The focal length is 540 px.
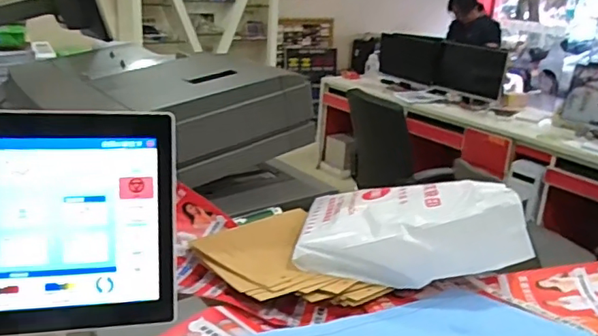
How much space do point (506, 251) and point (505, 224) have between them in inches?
2.05

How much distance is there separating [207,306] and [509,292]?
55.0cm

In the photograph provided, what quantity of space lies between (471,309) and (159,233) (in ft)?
1.80

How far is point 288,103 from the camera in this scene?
49.98 inches

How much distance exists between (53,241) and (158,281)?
0.412 feet

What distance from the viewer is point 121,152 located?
2.031 ft

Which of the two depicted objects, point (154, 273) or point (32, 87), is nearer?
point (154, 273)

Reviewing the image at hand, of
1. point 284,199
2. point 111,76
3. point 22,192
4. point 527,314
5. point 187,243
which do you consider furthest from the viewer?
point 111,76

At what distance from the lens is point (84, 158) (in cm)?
61.1

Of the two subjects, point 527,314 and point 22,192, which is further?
point 527,314

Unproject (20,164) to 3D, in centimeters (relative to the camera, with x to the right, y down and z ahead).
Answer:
(-30.7, -0.3, 59.7)

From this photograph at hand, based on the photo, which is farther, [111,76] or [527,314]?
[111,76]

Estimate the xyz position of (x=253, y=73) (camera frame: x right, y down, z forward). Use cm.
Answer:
(-11.4, -23.5, 134.2)

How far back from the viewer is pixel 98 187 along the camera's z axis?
618mm

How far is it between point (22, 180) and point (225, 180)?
0.81 m

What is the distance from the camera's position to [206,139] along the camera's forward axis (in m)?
1.30

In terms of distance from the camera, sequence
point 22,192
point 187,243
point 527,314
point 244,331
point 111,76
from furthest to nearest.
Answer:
point 111,76 → point 187,243 → point 527,314 → point 244,331 → point 22,192

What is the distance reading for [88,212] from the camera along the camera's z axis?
619mm

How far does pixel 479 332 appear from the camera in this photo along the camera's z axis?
0.83 m

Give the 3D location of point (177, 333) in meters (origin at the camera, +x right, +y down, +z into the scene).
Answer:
(-0.173, 0.236, 0.770)

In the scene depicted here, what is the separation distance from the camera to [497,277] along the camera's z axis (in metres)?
1.05

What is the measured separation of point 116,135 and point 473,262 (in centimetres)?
59.9

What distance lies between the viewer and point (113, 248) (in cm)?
62.8
